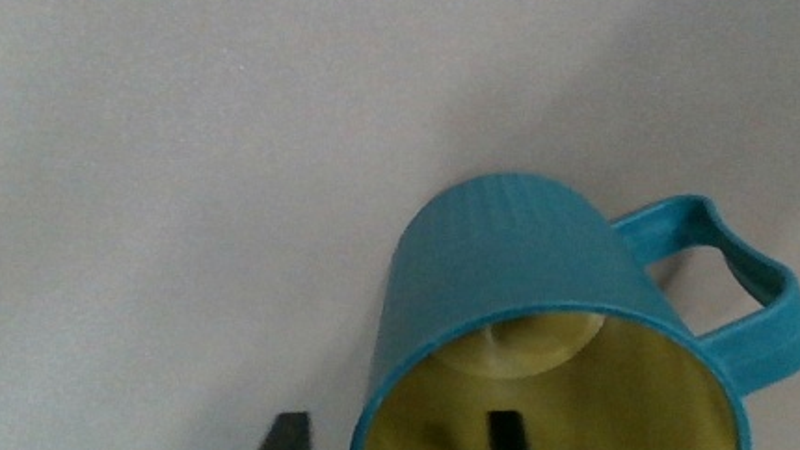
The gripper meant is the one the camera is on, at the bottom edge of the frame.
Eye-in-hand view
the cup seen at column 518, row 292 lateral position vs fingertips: right by 1.0 inches
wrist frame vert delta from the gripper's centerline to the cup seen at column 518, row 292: up by 1.6 inches
